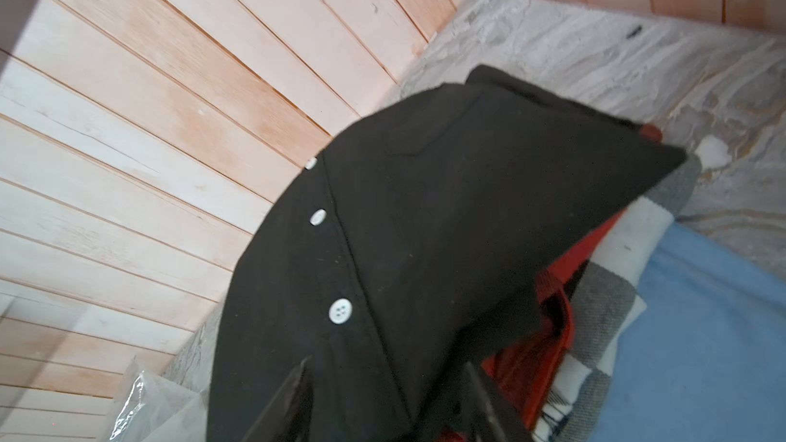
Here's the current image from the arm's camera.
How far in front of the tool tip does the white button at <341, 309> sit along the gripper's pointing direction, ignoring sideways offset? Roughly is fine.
6 cm in the pointing direction.
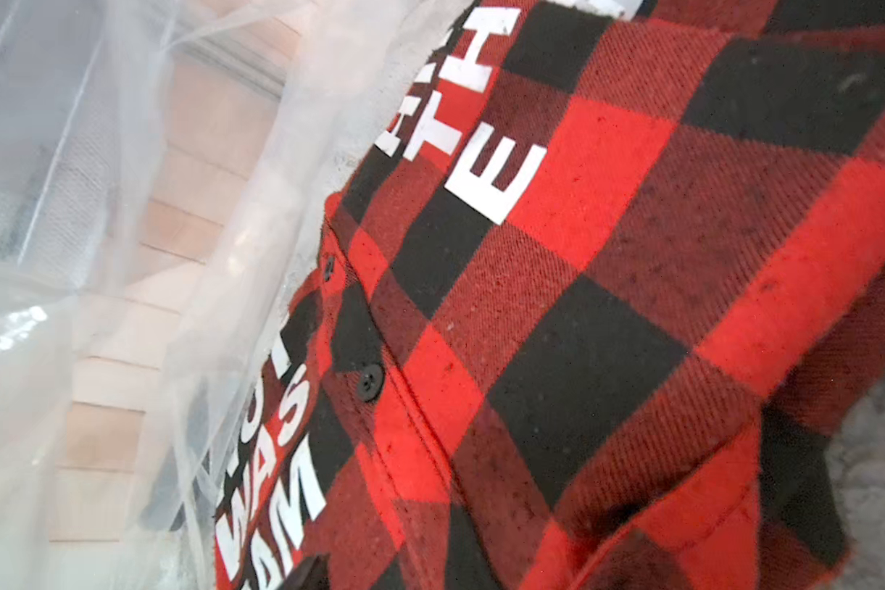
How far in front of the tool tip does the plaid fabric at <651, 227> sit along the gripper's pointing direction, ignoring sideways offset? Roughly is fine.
4 cm in the pointing direction.
